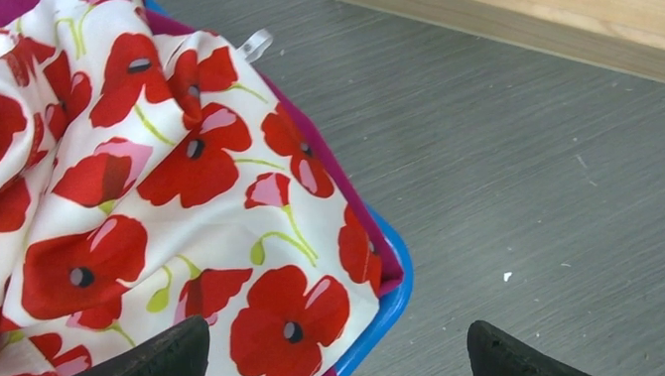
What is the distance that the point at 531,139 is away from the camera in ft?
1.414

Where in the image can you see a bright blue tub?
[392,301]

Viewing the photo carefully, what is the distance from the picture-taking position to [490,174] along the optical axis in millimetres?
424

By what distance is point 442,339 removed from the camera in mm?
407

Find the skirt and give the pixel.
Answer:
(122, 187)

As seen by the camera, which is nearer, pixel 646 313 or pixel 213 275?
pixel 213 275

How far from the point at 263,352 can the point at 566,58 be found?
423 millimetres

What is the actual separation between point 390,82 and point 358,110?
43mm

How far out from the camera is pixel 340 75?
0.419 m

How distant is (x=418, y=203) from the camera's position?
41.6 cm

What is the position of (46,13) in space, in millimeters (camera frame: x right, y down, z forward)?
(-133, -81, 203)

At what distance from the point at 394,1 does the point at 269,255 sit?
0.314 metres

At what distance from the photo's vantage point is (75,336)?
199mm

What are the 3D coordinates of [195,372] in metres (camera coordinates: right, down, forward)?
(-0.037, 0.049, 0.114)

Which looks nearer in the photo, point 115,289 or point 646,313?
point 115,289

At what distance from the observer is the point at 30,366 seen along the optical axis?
0.635 ft

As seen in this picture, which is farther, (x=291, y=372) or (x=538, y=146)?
(x=538, y=146)

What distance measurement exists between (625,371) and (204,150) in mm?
466

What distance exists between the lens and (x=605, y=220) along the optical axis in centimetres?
43.1
